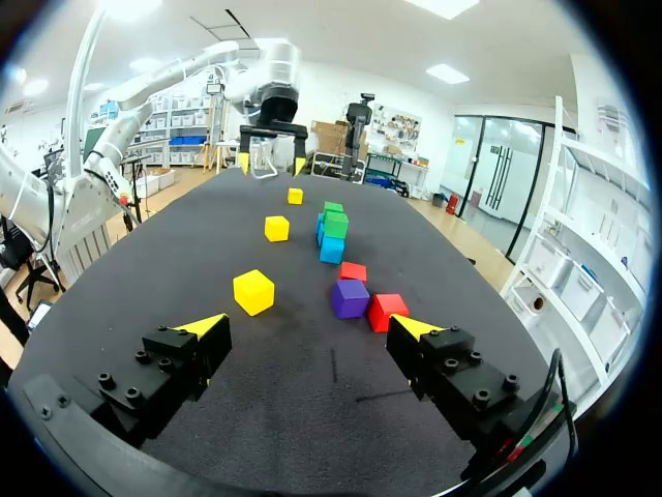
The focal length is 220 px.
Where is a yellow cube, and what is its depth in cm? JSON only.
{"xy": [253, 289], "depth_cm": 19.7}
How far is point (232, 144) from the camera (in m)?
2.101
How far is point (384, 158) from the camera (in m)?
4.148
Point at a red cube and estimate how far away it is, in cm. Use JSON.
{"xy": [385, 305], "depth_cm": 20.6}
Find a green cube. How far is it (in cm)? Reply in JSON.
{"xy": [336, 223], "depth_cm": 30.7}
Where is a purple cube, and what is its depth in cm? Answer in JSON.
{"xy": [350, 297], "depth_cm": 21.1}
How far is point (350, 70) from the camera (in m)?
3.574
